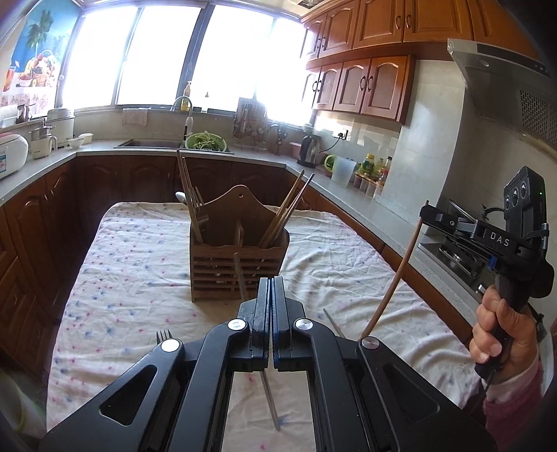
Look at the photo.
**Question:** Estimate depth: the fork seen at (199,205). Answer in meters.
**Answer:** 0.311 meters

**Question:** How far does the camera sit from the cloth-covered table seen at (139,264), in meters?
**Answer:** 0.370 meters

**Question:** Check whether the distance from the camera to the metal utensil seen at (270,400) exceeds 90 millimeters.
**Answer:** Yes

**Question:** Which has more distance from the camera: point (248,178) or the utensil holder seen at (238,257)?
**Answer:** Point (248,178)

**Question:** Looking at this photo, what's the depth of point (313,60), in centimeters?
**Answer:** 133.3 centimeters

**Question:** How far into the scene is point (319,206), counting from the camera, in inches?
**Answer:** 41.4 inches

